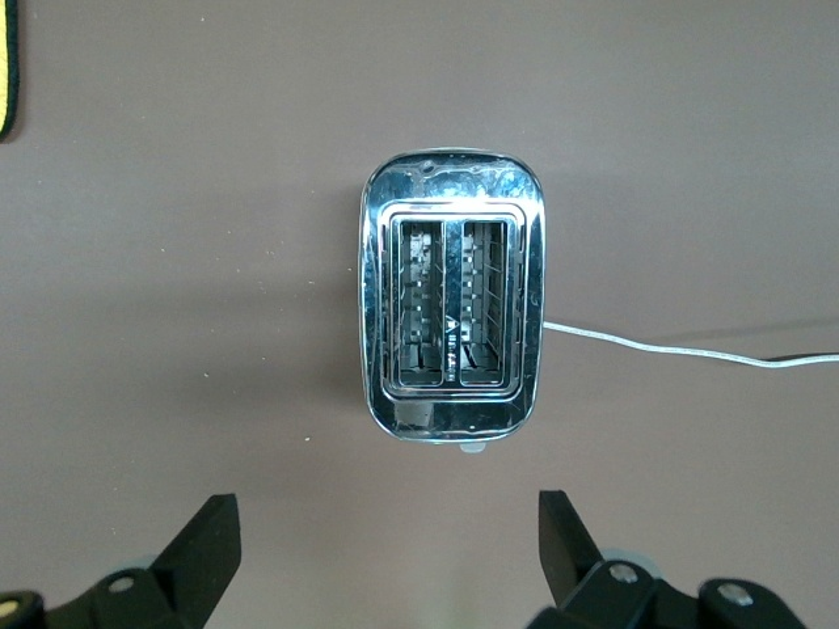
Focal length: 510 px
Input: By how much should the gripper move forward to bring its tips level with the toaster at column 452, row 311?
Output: 10.5 inches from the fingertips.
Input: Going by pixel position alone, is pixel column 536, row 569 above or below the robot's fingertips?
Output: In the shot, pixel column 536, row 569 is below the robot's fingertips.
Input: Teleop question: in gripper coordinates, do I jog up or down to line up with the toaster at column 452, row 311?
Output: It's up in the gripper's frame.
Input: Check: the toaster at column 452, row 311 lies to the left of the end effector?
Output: no
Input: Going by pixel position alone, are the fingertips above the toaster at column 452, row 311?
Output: No.
